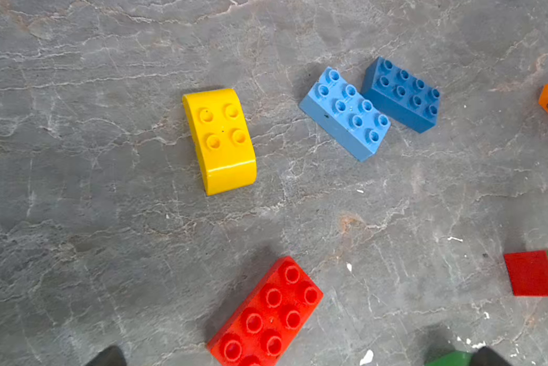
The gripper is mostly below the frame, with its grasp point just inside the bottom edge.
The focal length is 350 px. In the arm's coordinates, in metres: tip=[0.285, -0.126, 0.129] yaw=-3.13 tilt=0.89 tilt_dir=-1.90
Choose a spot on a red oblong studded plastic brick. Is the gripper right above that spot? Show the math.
Red oblong studded plastic brick: pixel (248, 344)
Going straight down, the gripper lands at: (221, 328)
Offset right in the image ~ 0.015 m
Offset up in the image ~ -0.008 m
Image right, in the arm's axes = (cos(yaw), sin(yaw)) = (cos(-3.13), sin(-3.13)) = (-1.000, -0.012)
Image up, in the arm's axes = (-sin(yaw), cos(yaw)) = (0.012, -1.000)
Move = offset right * image right + offset up * image up = 0.015 * (-1.000, -0.012) + (-0.008) * (0.012, -1.000) = (-0.015, 0.008) m
Target = tip + move = (0.285, -0.126) + (-0.015, 0.008) = (0.270, -0.118) m
Length of the move = sqrt((-0.015)**2 + 0.008**2) = 0.017 m
Lined up (within 0.02 m)? 0.017 < 0.02, so yes
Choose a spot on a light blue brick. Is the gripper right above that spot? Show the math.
Light blue brick: pixel (339, 109)
Going straight down, the gripper lands at: (221, 328)
Offset right in the image ~ 0.075 m
Offset up in the image ~ 0.134 m
Image right, in the arm's axes = (cos(yaw), sin(yaw)) = (cos(-3.13), sin(-3.13)) = (-1.000, -0.012)
Image up, in the arm's axes = (-sin(yaw), cos(yaw)) = (0.012, -1.000)
Move = offset right * image right + offset up * image up = 0.075 * (-1.000, -0.012) + 0.134 * (0.012, -1.000) = (-0.073, -0.135) m
Target = tip + move = (0.285, -0.126) + (-0.073, -0.135) = (0.212, -0.261) m
Length of the move = sqrt((-0.073)**2 + (-0.135)**2) = 0.153 m
Lined up (within 0.02 m)? 0.153 >= 0.02, so no
